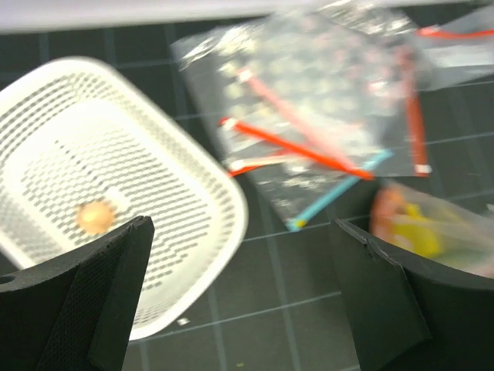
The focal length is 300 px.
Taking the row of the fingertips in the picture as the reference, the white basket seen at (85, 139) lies above it.
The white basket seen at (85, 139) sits 0.411 meters from the gripper's fingertips.
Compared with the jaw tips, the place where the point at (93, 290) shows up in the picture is lower.
